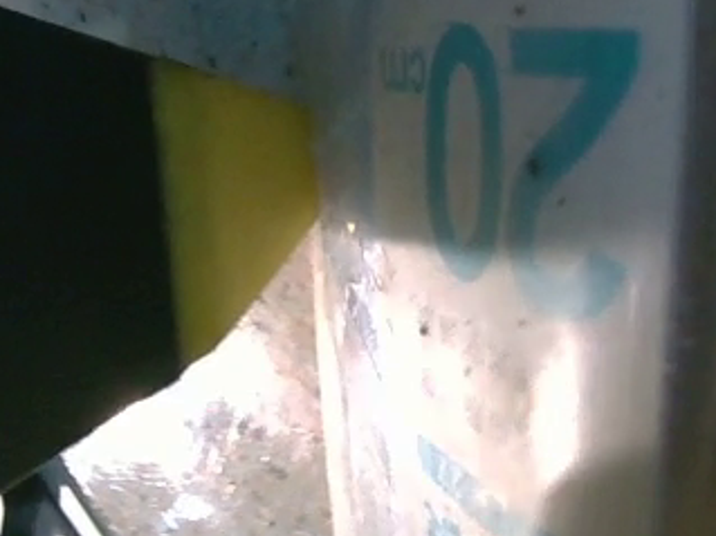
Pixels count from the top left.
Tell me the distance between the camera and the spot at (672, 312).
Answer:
0.067 m.
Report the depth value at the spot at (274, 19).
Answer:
0.133 m.
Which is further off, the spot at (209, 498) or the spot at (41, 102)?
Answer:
The spot at (209, 498).
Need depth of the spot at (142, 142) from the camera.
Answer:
0.094 m.
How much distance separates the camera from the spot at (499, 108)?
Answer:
0.078 m.
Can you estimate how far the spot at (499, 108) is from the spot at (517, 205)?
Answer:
0.009 m.
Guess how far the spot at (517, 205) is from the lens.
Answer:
0.078 m.
